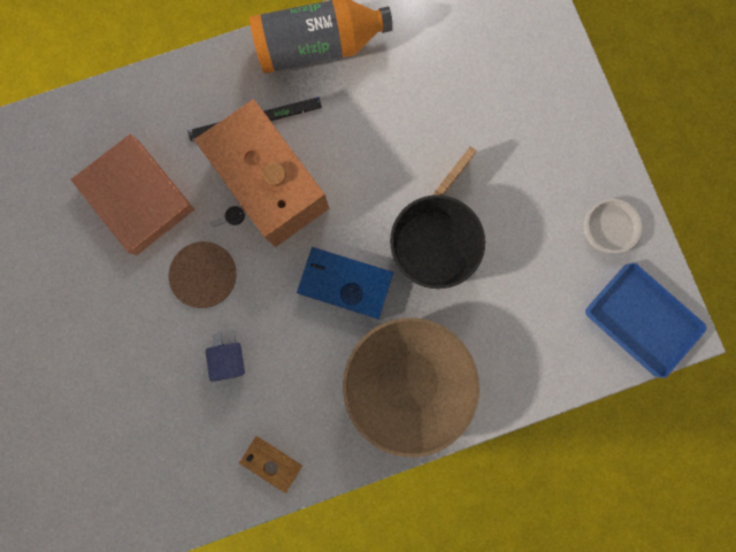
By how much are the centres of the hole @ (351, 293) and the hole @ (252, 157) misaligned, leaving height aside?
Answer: 20.2 cm.
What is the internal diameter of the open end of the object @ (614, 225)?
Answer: 6.6 cm.
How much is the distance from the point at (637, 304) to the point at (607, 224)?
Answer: 11.2 cm.
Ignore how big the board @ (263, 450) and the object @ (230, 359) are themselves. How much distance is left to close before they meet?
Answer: 7.9 cm.
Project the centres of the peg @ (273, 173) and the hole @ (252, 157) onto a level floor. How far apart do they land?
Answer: 3.6 cm.
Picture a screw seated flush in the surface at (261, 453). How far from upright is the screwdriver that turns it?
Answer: 0°.
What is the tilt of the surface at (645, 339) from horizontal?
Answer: 0°.
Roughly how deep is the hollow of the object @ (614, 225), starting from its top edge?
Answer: 1.0 cm.
